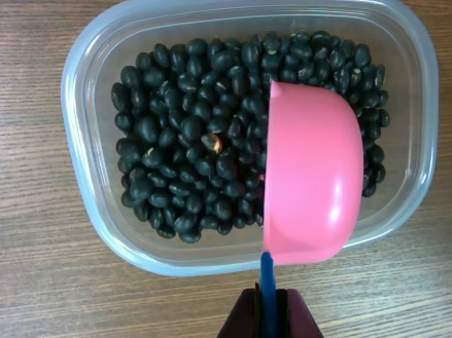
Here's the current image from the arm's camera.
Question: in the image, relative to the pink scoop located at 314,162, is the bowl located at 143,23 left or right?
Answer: Left.

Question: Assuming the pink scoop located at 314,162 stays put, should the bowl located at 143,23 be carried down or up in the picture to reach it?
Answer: Down.

